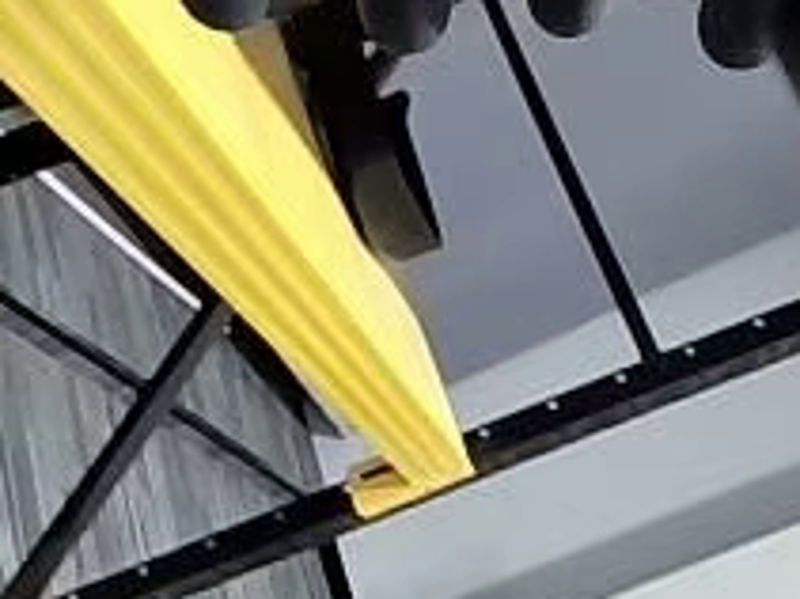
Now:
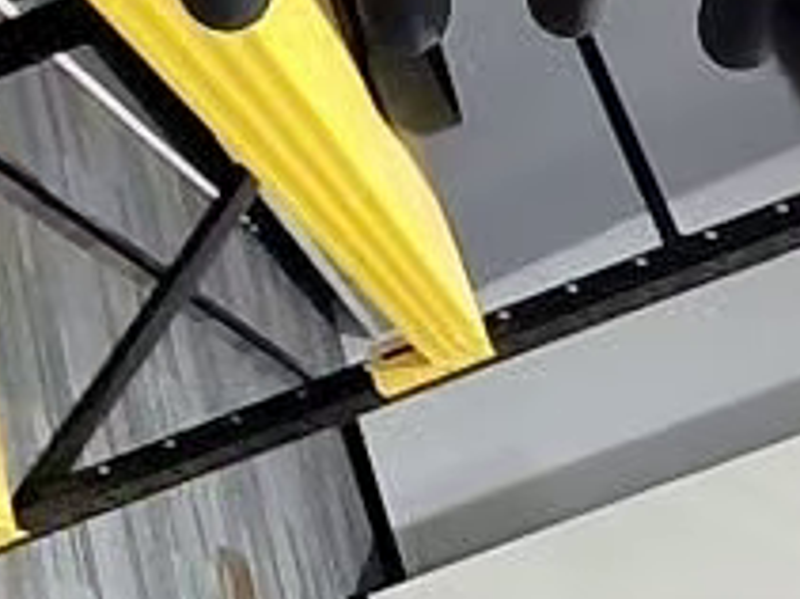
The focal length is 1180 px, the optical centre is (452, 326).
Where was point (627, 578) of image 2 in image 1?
out of view
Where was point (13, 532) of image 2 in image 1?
out of view
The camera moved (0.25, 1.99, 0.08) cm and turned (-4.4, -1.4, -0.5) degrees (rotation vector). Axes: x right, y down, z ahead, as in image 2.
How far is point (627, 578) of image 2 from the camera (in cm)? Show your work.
Match in image 1: out of view, so can't triangulate
Depth ≈ 179.5 cm
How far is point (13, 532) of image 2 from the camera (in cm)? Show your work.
Match in image 1: out of view, so can't triangulate
Depth ≈ 79.0 cm
